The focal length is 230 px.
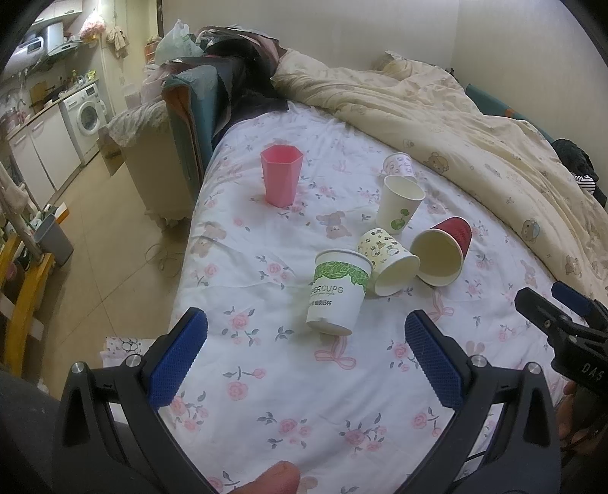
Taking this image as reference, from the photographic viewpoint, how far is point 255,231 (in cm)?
35.1

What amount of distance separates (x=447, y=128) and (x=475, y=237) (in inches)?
18.34

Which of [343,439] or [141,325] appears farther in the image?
[141,325]

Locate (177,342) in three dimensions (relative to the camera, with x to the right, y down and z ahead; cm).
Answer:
(-5.2, 4.0, 7.8)

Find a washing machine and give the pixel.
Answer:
(86, 114)

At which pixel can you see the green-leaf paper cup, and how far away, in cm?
(336,291), 23.5 cm

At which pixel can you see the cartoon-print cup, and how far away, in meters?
(386, 260), 0.265 meters

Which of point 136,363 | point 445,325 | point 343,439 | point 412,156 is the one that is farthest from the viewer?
point 412,156

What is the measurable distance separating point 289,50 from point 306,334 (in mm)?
1311

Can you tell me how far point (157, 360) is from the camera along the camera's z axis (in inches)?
2.56

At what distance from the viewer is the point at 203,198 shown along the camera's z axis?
39.5cm

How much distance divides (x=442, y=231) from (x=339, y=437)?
27.7cm

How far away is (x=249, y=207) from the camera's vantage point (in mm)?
382

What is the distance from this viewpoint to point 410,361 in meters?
0.24

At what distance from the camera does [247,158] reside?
1.535ft

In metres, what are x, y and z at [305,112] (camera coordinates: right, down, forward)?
(0.000, -0.468, 0.741)

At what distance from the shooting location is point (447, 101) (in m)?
0.86

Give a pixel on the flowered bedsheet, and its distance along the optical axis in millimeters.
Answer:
(266, 410), 188 millimeters

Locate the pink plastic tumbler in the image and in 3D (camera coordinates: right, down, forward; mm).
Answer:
(281, 175), at (-37, -107, 352)

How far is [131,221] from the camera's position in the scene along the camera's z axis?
1014mm

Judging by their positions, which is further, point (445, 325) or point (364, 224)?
point (364, 224)

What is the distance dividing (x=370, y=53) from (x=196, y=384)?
1.76 meters
